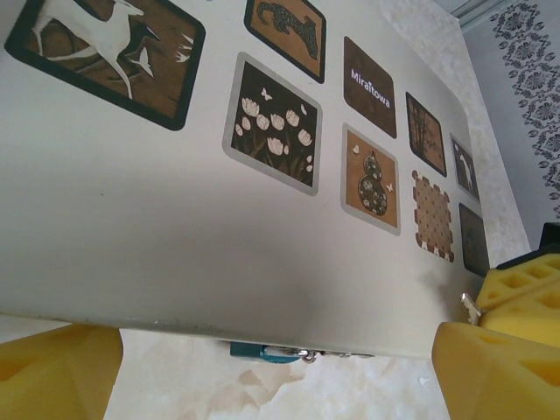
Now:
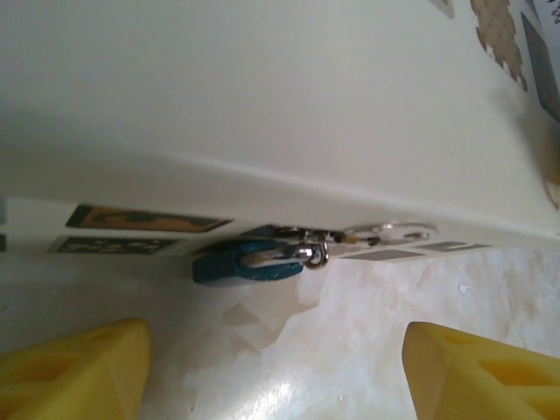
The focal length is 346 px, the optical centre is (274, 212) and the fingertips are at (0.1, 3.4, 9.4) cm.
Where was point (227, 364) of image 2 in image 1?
[237, 411]
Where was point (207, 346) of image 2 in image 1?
[226, 397]
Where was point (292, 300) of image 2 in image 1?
[285, 372]
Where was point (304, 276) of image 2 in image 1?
[298, 361]
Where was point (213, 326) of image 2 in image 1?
[231, 383]
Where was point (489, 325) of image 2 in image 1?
[441, 416]
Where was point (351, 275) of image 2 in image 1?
[330, 358]
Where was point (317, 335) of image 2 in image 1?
[299, 401]
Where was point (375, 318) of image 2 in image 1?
[345, 394]
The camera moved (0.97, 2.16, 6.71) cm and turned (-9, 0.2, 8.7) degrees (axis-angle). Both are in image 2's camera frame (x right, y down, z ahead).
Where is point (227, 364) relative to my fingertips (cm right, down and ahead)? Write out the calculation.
Same point in image 1: (237, 411)
Lens distortion: small
Corrected for the turn = (237, 411) rotated by (9, -0.2, -8.7) degrees = (263, 347)
Disparity in x = 263 - 227 = 36 px
Pixels from centre = 263 - 274 = -11 px
Depth = (focal length * move right - pixels from centre * move ahead) / disparity = (346 * 0.97 - (-11) * 6.71) / 36 = (335.62 - (-73.81)) / 36 = 409.43 / 36 = 11.4 cm
Right of the camera = (x - centre x) * depth / focal length = (227 - 274) * 11.4 / 346 = -1.5 cm
Down from the camera = (y - centre y) * depth / focal length = (364 - 212) * 11.4 / 346 = 5.0 cm
From the fingertips = (right, down, depth) - fingertips = (-1.5, 5.0, 11.4) - (0.1, 3.4, 9.4) = (-1.6, 1.6, 2.0) cm
Would the fingertips close on that exact spot? no
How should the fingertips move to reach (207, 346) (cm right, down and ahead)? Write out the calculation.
Same point in image 1: (226, 397)
Lens distortion: small
Corrected for the turn = (226, 397) rotated by (9, -0.2, -8.7) degrees = (251, 337)
Disparity in x = 251 - 207 = 44 px
Pixels from centre = 251 - 274 = -23 px
Depth = (focal length * move right - pixels from centre * move ahead) / disparity = (346 * 0.97 - (-23) * 6.71) / 44 = (335.62 - (-154.33)) / 44 = 489.95 / 44 = 11.1 cm
Right of the camera = (x - centre x) * depth / focal length = (207 - 274) * 11.1 / 346 = -2.1 cm
Down from the camera = (y - centre y) * depth / focal length = (346 - 212) * 11.1 / 346 = 4.3 cm
From the fingertips = (right, down, depth) - fingertips = (-2.1, 4.3, 11.1) - (0.1, 3.4, 9.4) = (-2.2, 0.9, 1.7) cm
Would the fingertips close on that exact spot? maybe
